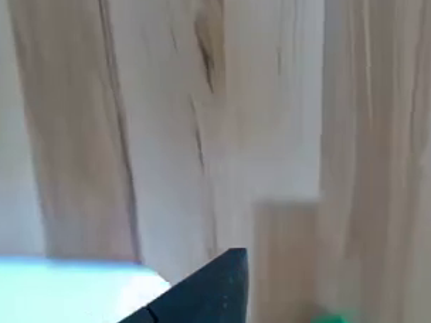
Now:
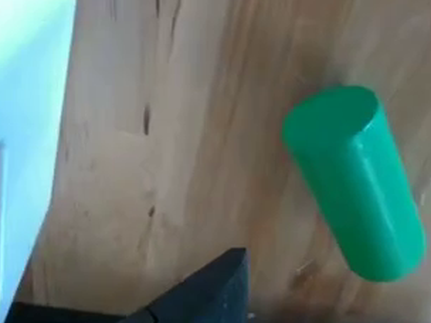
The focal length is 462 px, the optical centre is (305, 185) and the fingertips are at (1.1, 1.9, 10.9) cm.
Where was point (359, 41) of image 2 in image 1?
[327, 293]
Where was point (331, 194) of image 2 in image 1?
out of view
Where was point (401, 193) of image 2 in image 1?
out of view
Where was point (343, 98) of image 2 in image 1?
out of view
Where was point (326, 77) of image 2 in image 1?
[316, 314]
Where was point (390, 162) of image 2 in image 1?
out of view
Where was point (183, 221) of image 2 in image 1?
out of view
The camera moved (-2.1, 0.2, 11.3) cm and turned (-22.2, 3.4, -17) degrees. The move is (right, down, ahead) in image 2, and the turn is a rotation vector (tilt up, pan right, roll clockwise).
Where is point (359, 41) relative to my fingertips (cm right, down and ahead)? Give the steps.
In image 1: (327, 293)
Lens distortion: small
With the camera's turn undone = (327, 293) rotated by (22.2, -3.4, 17) degrees = (294, 112)
Shift in y = 112 - 41 = 71 px
Pixels from centre = 112 - 185 = -73 px
Depth = (focal length * move down - pixels from centre * move ahead) / shift = (462 * 0.2 - (-73) * 11.3) / 71 = (92.4 - (-824.9)) / 71 = 917.3 / 71 = 12.9 cm
Right of the camera = (x - centre x) * depth / focal length = (359 - 305) * 12.9 / 462 = 1.5 cm
Down from the camera = (y - centre y) * depth / focal length = (41 - 185) * 12.9 / 462 = -4.0 cm
From the fingertips = (right, down, depth) - fingertips = (1.5, -4.0, 12.9) - (1.1, 1.9, 10.9) = (0.4, -5.9, 2.0) cm
If I closed now, would that point be between the fingertips? no
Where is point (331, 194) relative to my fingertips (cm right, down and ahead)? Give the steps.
In image 1: out of view, so can't triangulate
Depth ≈ 14.2 cm
Right of the camera = (x - centre x) * depth / focal length = (331 - 305) * 14.2 / 462 = 0.8 cm
Down from the camera = (y - centre y) * depth / focal length = (194 - 185) * 14.2 / 462 = 0.3 cm
From the fingertips = (right, down, depth) - fingertips = (0.8, 0.3, 14.2) - (1.1, 1.9, 10.9) = (-0.3, -1.6, 3.3) cm
If I closed now, would that point be between the fingertips? no
